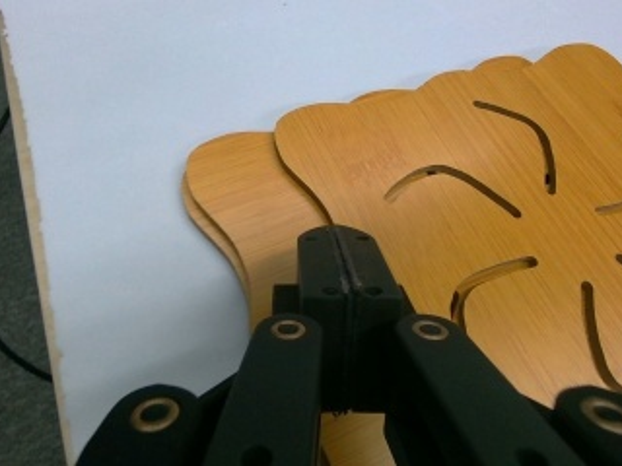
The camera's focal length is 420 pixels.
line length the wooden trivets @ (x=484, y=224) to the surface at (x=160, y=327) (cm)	9.7
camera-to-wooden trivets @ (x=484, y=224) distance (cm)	12.6
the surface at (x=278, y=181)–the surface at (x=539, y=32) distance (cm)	14.4
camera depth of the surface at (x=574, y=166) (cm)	13.9
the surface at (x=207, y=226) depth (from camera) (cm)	12.4
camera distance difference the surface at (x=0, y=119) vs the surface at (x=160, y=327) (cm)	86.5
